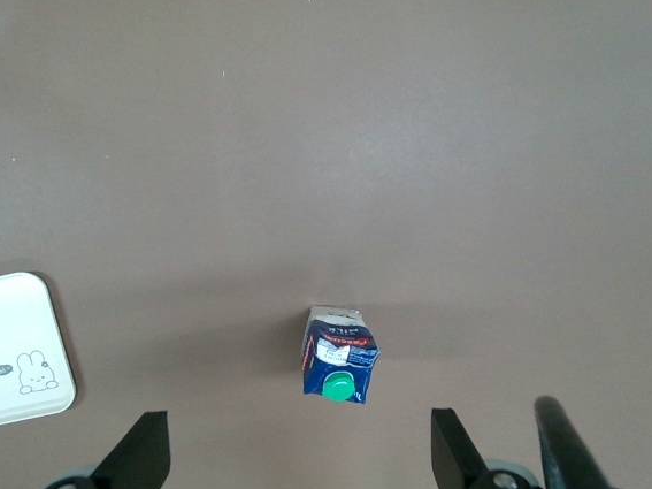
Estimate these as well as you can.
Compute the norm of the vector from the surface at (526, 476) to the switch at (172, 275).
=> This image doesn't seem to have a switch in it.
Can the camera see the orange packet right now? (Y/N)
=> N
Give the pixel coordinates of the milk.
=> (339, 357)
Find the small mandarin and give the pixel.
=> I'd need a view that shows the small mandarin, and this one doesn't.
